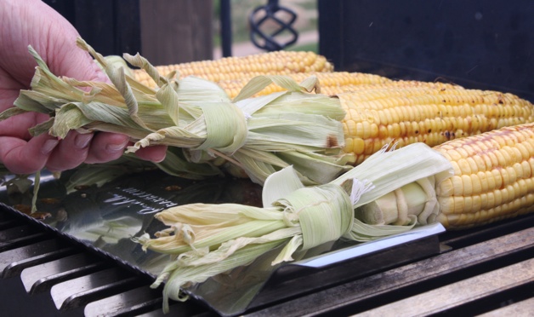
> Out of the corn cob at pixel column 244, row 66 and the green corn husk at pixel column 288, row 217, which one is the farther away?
corn cob
